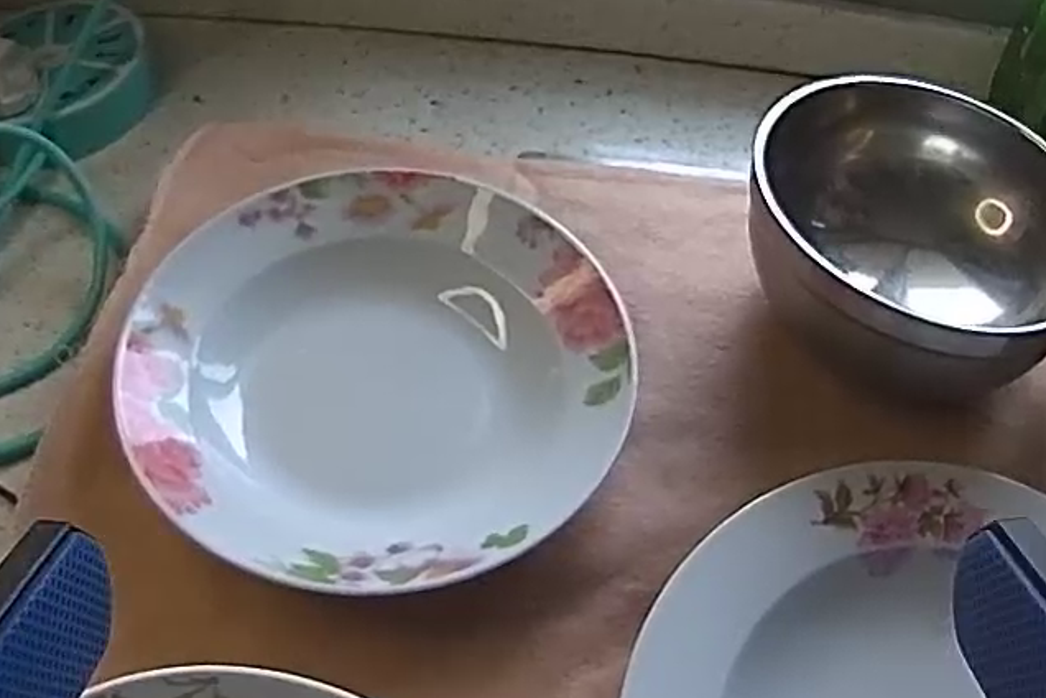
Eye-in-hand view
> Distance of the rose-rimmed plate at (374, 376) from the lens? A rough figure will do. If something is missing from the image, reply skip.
366 mm
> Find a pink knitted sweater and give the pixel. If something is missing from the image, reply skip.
skip
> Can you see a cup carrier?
no
